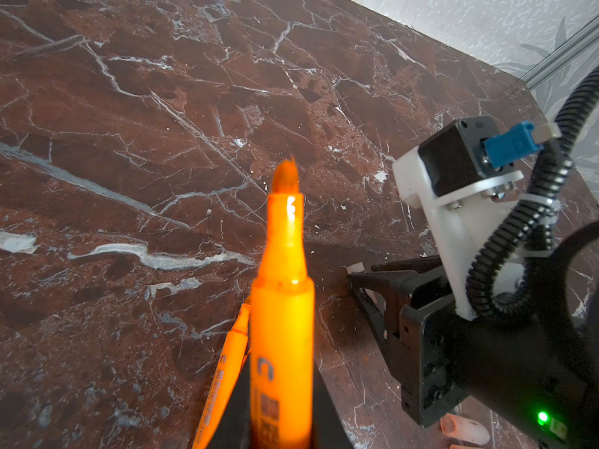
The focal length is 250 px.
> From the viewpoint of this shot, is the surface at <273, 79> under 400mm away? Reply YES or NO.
YES
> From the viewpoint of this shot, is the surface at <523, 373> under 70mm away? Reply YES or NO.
NO
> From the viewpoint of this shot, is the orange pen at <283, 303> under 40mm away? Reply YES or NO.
NO
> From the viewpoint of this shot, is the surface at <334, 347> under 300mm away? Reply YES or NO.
YES
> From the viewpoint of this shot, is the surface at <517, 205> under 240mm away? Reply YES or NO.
YES
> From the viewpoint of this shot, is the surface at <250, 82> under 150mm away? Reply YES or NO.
NO
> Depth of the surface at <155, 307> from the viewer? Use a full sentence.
The estimated depth of the surface at <155, 307> from the camera is 166mm.
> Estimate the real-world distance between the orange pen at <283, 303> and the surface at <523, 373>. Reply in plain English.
Straight-line distance, the orange pen at <283, 303> to the surface at <523, 373>: 125mm.
